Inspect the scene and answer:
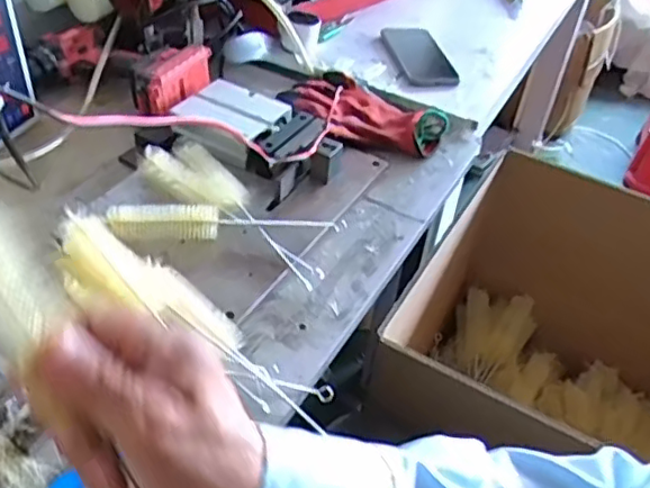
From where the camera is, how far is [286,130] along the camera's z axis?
2.563ft

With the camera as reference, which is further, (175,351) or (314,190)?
(314,190)

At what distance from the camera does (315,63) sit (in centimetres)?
97.4

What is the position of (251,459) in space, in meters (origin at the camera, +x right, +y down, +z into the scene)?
(-0.033, 0.096, 0.301)

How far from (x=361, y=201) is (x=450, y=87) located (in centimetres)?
27.9

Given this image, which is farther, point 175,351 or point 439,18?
point 439,18

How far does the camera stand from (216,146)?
0.771 m

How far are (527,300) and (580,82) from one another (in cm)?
132.1

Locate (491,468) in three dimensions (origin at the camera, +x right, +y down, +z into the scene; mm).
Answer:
(91, 122, 367)

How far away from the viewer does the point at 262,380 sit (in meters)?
0.559

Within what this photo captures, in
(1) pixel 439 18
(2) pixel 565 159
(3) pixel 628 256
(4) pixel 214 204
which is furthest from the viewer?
(2) pixel 565 159

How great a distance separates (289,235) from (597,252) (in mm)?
536

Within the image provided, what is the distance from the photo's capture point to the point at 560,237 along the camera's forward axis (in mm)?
1030

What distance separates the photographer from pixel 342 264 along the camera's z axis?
0.691 meters

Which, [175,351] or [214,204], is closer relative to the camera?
[175,351]

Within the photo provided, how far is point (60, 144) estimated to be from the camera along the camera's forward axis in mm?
882

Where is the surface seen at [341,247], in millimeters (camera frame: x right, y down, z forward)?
(17, 4, 708)

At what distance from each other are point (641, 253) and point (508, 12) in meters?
0.477

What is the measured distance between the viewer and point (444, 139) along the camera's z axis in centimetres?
87.0

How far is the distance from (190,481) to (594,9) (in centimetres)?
219.5

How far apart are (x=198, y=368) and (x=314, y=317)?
327 millimetres

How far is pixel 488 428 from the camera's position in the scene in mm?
633

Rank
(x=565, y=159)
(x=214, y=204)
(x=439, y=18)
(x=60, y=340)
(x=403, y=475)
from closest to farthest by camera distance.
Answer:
(x=60, y=340), (x=403, y=475), (x=214, y=204), (x=439, y=18), (x=565, y=159)
